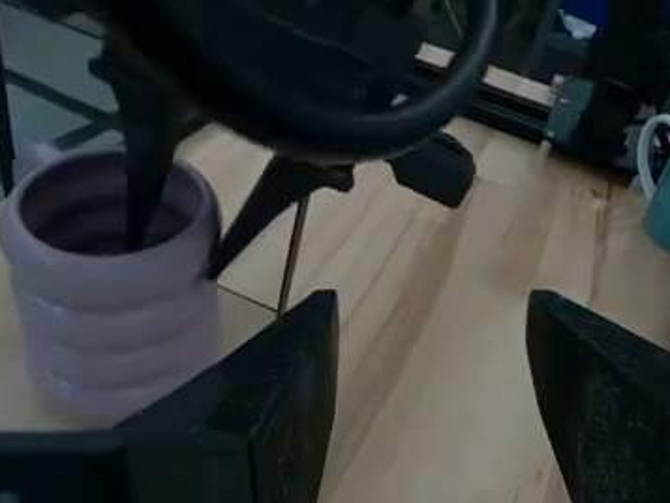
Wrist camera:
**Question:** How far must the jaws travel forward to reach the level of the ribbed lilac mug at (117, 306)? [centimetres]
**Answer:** Approx. 11.0 centimetres.

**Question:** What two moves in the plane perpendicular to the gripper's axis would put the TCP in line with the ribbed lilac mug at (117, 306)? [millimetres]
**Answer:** Move the gripper 114 millimetres to the left and 56 millimetres down.

